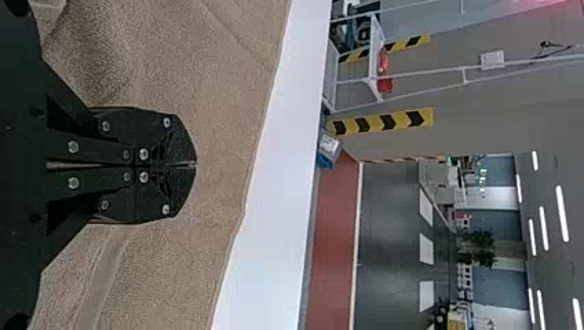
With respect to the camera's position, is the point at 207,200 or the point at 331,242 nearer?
the point at 207,200

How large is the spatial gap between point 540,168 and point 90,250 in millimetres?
10615

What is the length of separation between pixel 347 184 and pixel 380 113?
861 millimetres

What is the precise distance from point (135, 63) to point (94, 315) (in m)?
0.180

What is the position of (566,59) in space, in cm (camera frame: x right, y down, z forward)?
(144.6, -55.8, 158.9)

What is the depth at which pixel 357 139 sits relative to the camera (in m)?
2.507

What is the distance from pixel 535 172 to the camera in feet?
29.167

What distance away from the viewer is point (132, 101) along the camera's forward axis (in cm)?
23.1

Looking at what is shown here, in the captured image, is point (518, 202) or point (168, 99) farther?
point (518, 202)

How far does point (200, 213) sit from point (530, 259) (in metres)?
13.830

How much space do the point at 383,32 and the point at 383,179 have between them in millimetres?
2053

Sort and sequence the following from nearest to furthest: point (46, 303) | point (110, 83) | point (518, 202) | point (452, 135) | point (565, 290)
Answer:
point (46, 303)
point (110, 83)
point (452, 135)
point (565, 290)
point (518, 202)

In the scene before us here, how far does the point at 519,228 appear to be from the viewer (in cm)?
1204.1

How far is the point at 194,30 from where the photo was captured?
11.03 inches

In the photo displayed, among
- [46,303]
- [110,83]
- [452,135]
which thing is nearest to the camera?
[46,303]

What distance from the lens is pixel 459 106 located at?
1.920 m

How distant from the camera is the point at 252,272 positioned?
348mm

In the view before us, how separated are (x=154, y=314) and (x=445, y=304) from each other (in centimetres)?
1077.9

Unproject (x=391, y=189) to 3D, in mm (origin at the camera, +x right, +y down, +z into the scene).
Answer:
(1367, 363, 4287)

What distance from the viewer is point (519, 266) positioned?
11970mm

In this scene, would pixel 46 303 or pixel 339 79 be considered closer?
pixel 46 303

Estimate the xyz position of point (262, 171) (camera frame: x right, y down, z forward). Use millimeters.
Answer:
(-43, 9, 375)

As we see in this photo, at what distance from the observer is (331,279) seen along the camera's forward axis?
7.822 feet
